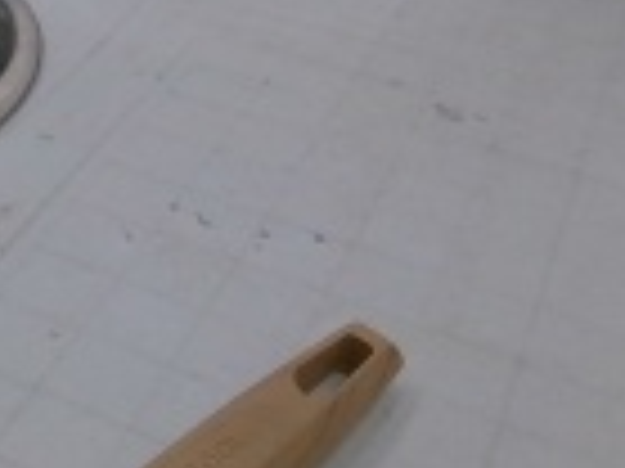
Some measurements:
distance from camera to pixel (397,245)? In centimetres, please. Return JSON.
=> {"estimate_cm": 26.2}
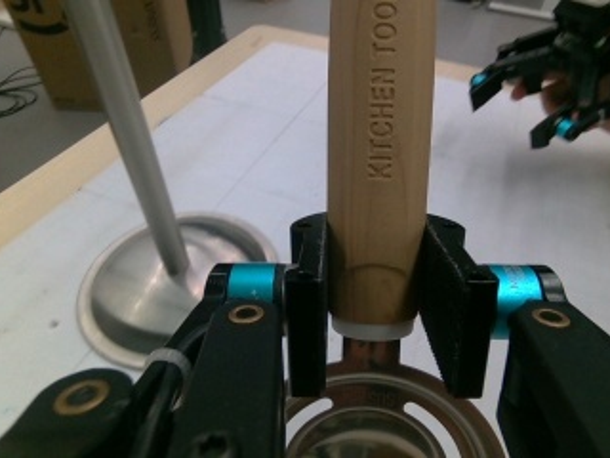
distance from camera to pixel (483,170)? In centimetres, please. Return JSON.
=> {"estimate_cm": 43.3}
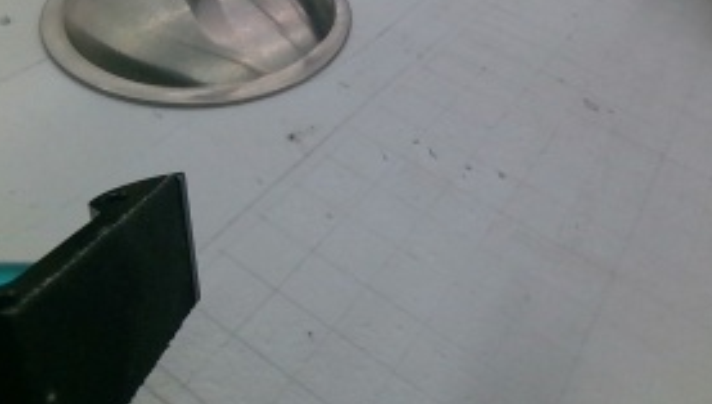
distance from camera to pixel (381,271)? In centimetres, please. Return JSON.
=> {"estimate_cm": 19.7}
